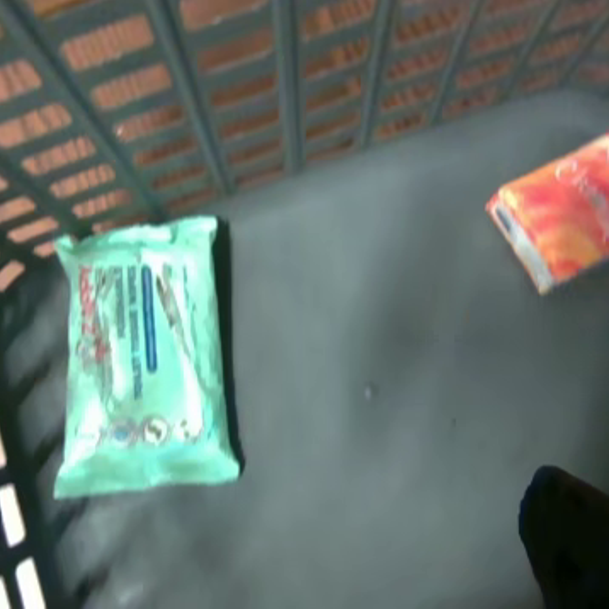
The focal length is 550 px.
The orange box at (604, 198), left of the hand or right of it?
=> right
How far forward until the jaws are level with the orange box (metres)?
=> 0.174
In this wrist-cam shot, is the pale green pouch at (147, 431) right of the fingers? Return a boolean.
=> false
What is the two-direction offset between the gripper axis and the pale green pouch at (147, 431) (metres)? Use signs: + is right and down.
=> (-0.050, 0.094)
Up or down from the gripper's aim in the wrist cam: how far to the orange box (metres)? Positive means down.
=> -0.006
